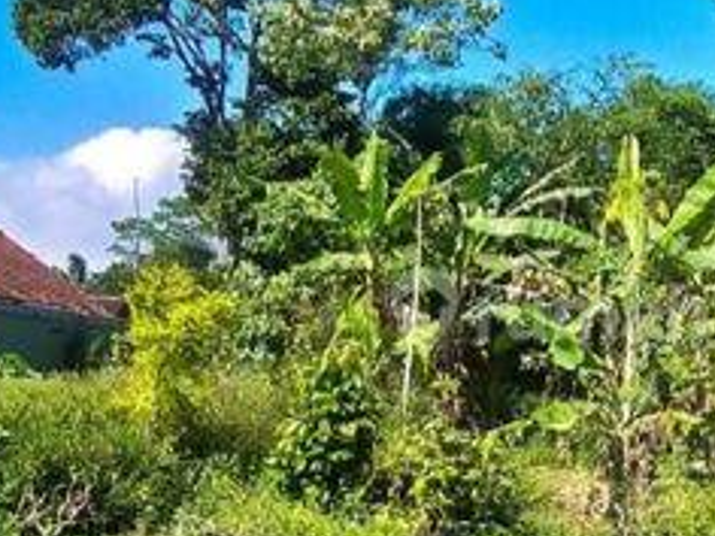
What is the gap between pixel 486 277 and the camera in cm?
961

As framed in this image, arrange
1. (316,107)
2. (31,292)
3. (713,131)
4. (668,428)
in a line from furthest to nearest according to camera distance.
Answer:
1. (31,292)
2. (316,107)
3. (713,131)
4. (668,428)

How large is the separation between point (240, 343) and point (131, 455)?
2.81 meters

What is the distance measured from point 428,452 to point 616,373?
4.18 ft

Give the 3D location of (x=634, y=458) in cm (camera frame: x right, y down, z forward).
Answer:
(147, 102, 741)

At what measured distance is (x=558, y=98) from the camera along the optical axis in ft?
65.2

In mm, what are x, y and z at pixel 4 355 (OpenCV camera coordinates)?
(-4719, 1215, 20455)

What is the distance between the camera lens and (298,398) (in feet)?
27.4

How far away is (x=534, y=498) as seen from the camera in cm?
769

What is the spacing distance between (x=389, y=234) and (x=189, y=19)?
15.3 meters

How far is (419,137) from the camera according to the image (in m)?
22.4

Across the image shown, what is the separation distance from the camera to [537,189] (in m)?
10.4

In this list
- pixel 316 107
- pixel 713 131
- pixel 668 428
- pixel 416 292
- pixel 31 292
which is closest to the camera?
pixel 668 428

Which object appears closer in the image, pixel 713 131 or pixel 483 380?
pixel 483 380

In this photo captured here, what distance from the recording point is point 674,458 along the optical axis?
7339mm

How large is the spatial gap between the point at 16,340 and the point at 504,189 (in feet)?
42.4

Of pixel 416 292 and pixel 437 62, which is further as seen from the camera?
pixel 437 62

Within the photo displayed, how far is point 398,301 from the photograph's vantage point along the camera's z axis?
999 centimetres

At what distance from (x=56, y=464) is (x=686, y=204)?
13.0 feet

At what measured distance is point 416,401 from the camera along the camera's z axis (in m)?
8.57

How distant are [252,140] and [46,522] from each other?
14417 millimetres

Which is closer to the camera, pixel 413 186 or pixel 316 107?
pixel 413 186

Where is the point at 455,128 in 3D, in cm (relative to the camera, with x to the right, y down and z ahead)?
(140, -196, 2007)
